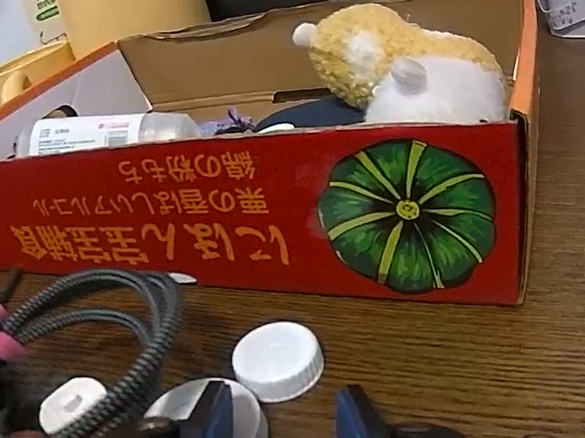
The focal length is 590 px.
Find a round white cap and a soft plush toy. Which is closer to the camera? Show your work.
Round white cap: at (277, 361), depth ≈ 18.7 cm
Soft plush toy: at (396, 69), depth ≈ 21.1 cm
Compare the depths: 18.7 < 21.1
Closer: round white cap
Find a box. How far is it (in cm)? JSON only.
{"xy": [383, 211], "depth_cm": 18.6}
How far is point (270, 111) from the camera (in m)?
0.411
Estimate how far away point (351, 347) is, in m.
0.197
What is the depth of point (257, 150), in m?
0.189
